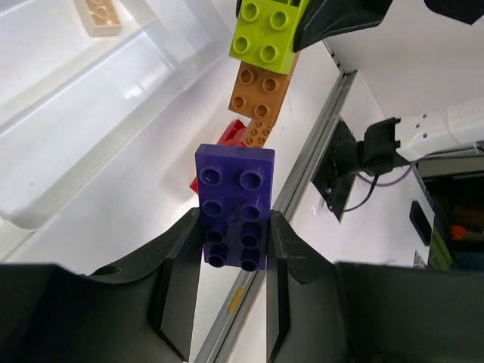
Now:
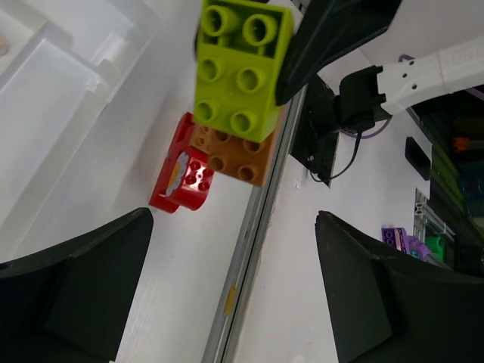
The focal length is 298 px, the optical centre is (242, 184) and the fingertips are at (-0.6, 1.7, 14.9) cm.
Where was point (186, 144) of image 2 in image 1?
[236, 141]
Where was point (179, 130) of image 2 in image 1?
[228, 132]
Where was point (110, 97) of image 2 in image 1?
[186, 87]
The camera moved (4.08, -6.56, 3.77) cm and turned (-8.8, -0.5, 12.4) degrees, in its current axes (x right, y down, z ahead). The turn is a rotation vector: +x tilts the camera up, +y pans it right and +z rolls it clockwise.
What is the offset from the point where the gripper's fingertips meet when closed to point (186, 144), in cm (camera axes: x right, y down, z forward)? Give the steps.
Same point in image 1: (236, 141)
Lens distortion: small
Without the rotation = (236, 141) rotated by (8.8, 0.5, -12.4) degrees = (224, 95)
Disparity in y = 95 − 144 = -49 px
Pixels from centre = 95 − 184 = -89 px
Depth = (focal length × move down − pixels from centre × move ahead) ÷ disparity = (298 × (-6.56) − (-89) × 3.77) ÷ (-49) = (-1954.88 − (-335.53)) ÷ (-49) = -1619.35 ÷ (-49) = 33.0 cm
Right of the camera = (x − centre x) × depth ÷ focal length = (186 − 242) × 33.0 ÷ 298 = -6.2 cm
Down from the camera = (y − centre y) × depth ÷ focal length = (144 − 184) × 33.0 ÷ 298 = -4.4 cm
From the fingertips = (right, down, depth) − fingertips = (-6.2, -4.4, 33.0) − (-0.6, 1.7, 14.9) = (-5.6, -6.1, 18.1) cm
Is that point where the fingertips would close? no
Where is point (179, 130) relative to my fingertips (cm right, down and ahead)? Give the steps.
Same point in image 1: (228, 132)
Lens distortion: small
Without the rotation = (228, 132) rotated by (8.8, 0.5, -12.4) degrees = (214, 88)
Disparity in y = 88 − 130 = -42 px
Pixels from centre = 88 − 184 = -96 px
Depth = (focal length × move down − pixels from centre × move ahead) ÷ disparity = (298 × (-6.56) − (-96) × 3.77) ÷ (-42) = (-1954.88 − (-361.92)) ÷ (-42) = -1592.96 ÷ (-42) = 37.9 cm
Right of the camera = (x − centre x) × depth ÷ focal length = (179 − 242) × 37.9 ÷ 298 = -8.0 cm
Down from the camera = (y − centre y) × depth ÷ focal length = (130 − 184) × 37.9 ÷ 298 = -6.9 cm
From the fingertips = (right, down, depth) − fingertips = (-8.0, -6.9, 37.9) − (-0.6, 1.7, 14.9) = (-7.4, -8.6, 23.0) cm
Is that point where the fingertips would close? no
